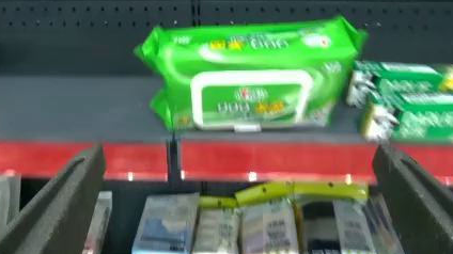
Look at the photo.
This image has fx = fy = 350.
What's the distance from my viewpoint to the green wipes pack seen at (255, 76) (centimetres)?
~32.8 centimetres

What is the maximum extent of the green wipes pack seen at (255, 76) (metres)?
~0.180 metres

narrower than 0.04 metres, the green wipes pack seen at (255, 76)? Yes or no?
No

